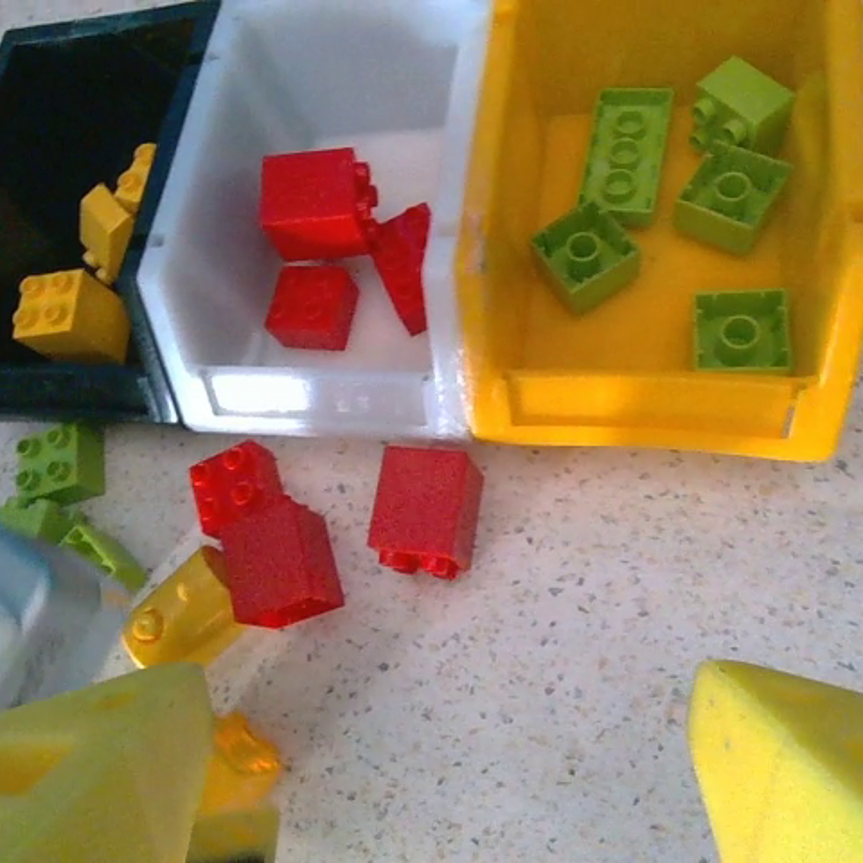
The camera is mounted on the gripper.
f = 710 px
After exchanging the two side halves of this picture, would the right half contain the yellow bin at (608, 376)?
1: no 2: yes
Answer:
1
Which half of the picture would contain the yellow bin at (608, 376), left or right, after a flip that keeps the top and bottom edges where they are?
1: left 2: right
Answer:
1
